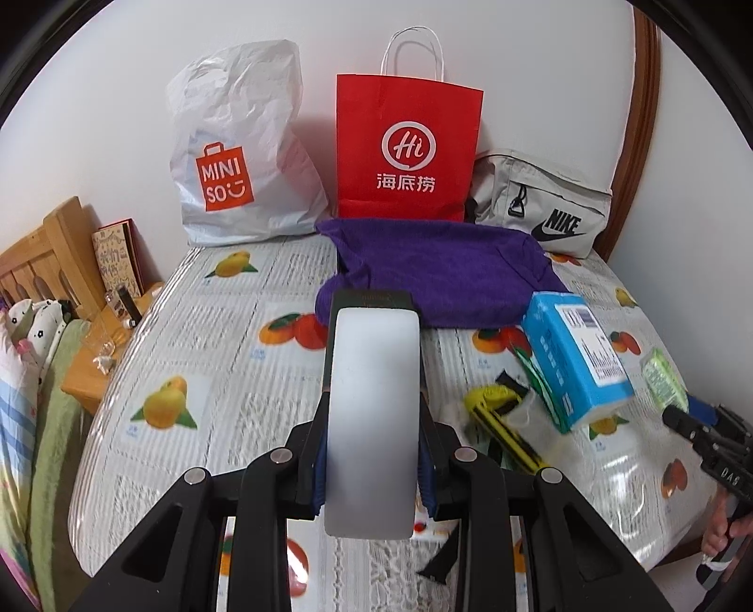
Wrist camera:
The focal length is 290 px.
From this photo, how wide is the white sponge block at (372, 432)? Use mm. Approximately 29 millimetres.
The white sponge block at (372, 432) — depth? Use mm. Approximately 86 millimetres.
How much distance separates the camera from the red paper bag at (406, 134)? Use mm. Approximately 374 millimetres.
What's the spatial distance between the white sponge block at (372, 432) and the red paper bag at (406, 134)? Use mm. Approximately 441 millimetres.
